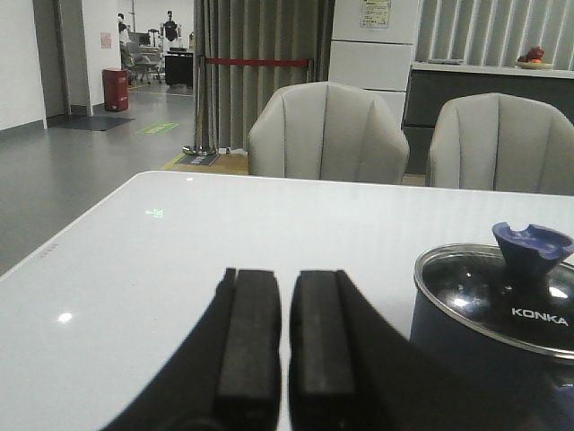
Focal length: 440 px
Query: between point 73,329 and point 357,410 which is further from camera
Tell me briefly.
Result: Point 73,329 is further.
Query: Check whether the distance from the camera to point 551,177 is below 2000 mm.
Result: Yes
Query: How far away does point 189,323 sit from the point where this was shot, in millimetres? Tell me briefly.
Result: Roughly 444 mm.
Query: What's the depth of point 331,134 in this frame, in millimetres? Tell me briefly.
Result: Roughly 1396 mm.
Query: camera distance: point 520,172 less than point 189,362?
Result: No
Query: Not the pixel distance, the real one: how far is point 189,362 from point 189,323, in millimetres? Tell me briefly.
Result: Straight line: 392 mm.
